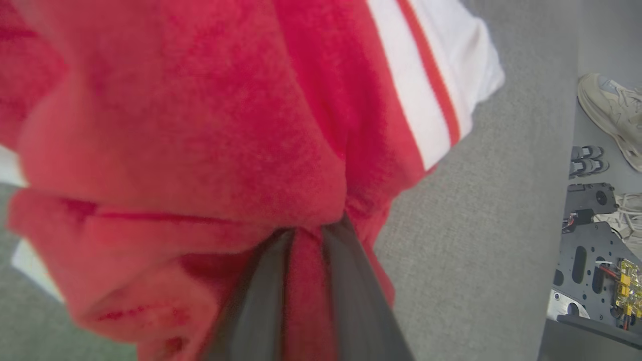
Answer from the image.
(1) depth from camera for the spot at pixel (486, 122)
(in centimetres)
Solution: Around 13.4 centimetres.
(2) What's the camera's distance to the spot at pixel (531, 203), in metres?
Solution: Around 0.134 metres.
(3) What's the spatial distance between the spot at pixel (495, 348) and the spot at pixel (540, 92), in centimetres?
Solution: Around 15.2 centimetres.
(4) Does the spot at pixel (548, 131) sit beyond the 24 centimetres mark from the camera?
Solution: No.
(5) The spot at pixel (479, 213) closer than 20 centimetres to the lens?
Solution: Yes.
